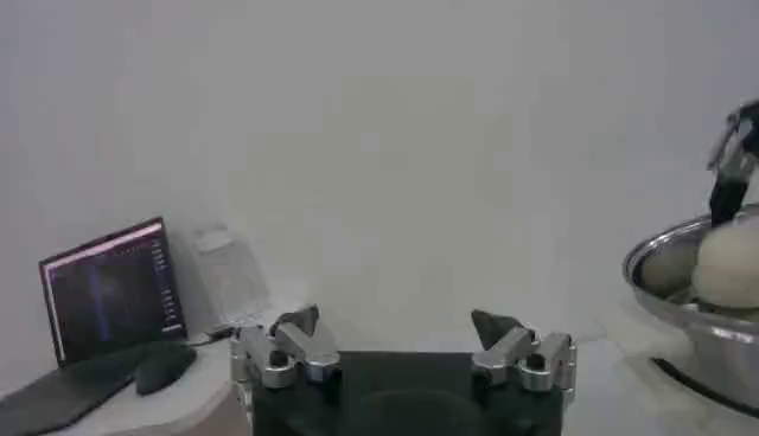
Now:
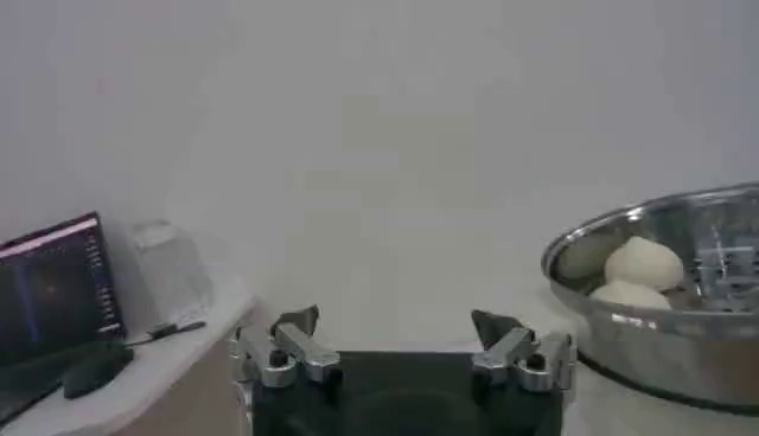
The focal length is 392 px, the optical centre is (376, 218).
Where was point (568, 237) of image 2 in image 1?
[651, 243]
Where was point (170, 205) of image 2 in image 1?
[228, 210]
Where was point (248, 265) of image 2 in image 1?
[302, 270]
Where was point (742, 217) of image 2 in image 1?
out of view
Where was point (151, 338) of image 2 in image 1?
[210, 339]
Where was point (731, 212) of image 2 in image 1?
out of view
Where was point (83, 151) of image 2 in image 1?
[150, 159]
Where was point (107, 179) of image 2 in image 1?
[171, 186]
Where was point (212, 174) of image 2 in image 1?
[269, 180]
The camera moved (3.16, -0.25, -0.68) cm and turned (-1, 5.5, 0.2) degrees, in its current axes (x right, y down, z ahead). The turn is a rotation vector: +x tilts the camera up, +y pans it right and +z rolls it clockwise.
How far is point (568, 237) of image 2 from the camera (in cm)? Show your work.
Match in image 1: (651, 243)
Lens distortion: small
Corrected for the turn = (651, 243) rotated by (1, -5.5, -0.2) degrees = (598, 234)
Parallax in x = 598 − 568 = 30 px
Pixels from centre = 598 − 376 = 222 px
Depth = (focal length × move right − pixels from centre × move ahead) ÷ parallax = (392 × 3.16 − 222 × (-0.68)) ÷ 30 = (1238.72 − (-150.96)) ÷ 30 = 1389.68 ÷ 30 = 46.3 cm
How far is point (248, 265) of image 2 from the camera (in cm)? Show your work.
Match in image 1: (302, 270)
Lens distortion: small
Corrected for the turn = (302, 270) rotated by (1, -5.5, -0.2) degrees = (263, 265)
Parallax in x = 263 − 248 = 15 px
Pixels from centre = 263 − 376 = -113 px
Depth = (focal length × move right − pixels from centre × move ahead) ÷ parallax = (392 × 3.16 − (-113) × (-0.68)) ÷ 15 = (1238.72 − 76.84) ÷ 15 = 1161.88 ÷ 15 = 77.5 cm
